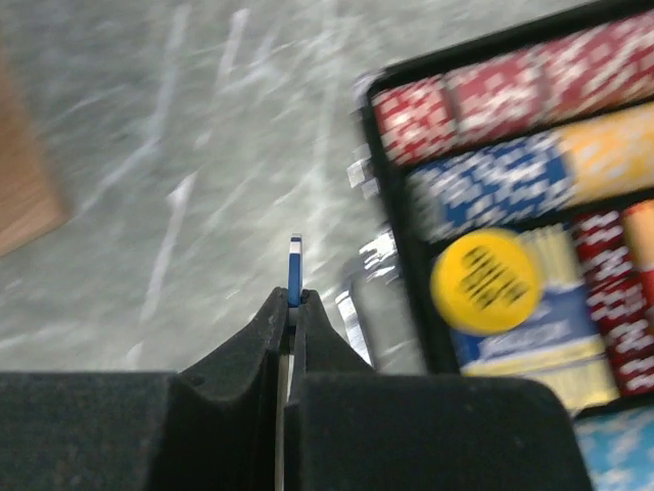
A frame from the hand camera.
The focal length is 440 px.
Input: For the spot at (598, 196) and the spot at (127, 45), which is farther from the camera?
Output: spot at (127, 45)
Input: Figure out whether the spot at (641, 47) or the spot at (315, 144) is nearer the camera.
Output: spot at (641, 47)
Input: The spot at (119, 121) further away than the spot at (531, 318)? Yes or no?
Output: yes
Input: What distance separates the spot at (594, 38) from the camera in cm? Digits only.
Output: 21
